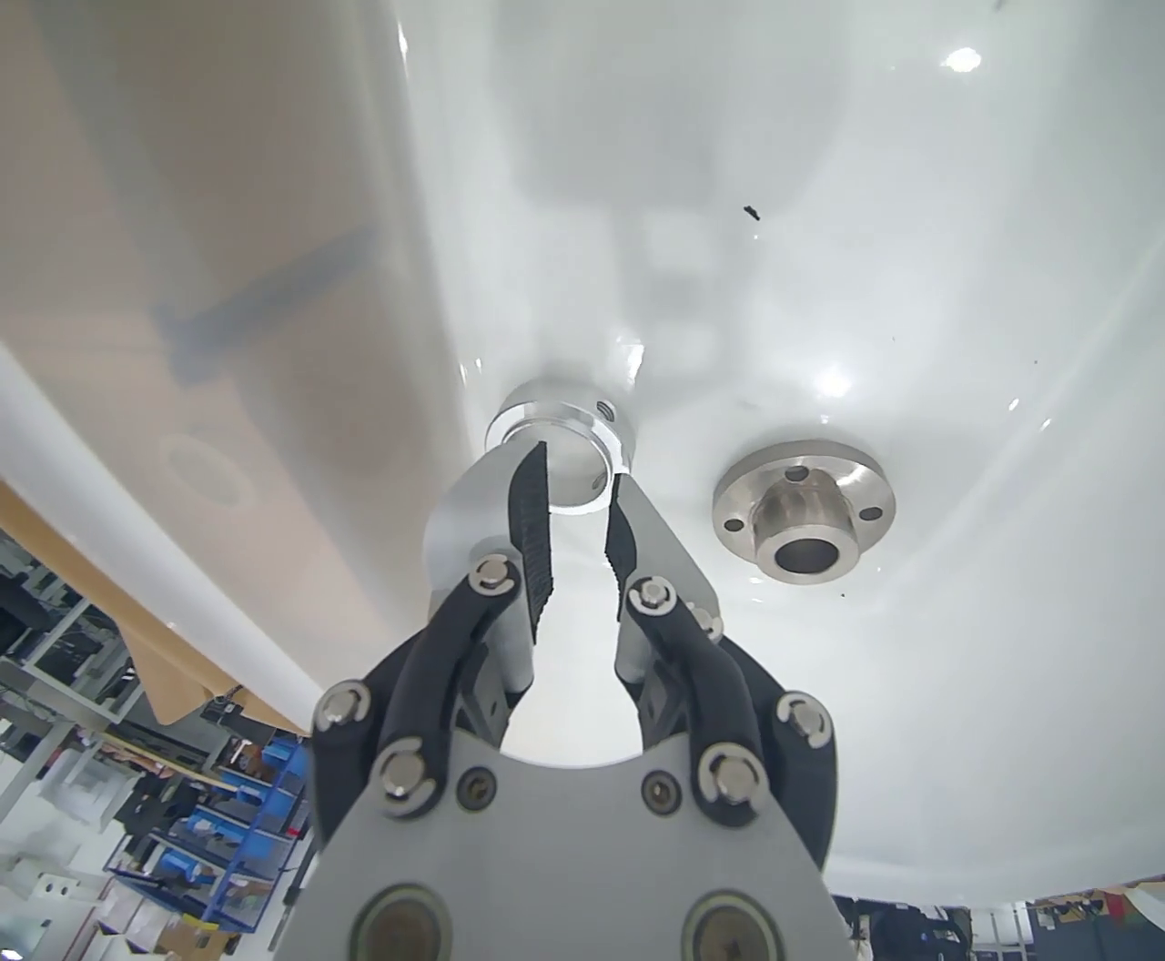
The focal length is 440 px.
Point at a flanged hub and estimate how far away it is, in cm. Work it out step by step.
Position in the image: (804, 524)
Endpoints: (746, 455), (860, 558)
Size in the image = √((860 - 746)² + (558 - 455)²) = 154 px
Actual size ≈ 4.6 cm
Distance = focal length × actual size / size in the image = 440 × 4.6 / 154 = 13.1 cm
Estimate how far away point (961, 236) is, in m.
0.09
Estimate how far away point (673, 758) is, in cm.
6.3
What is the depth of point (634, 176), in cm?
9.7
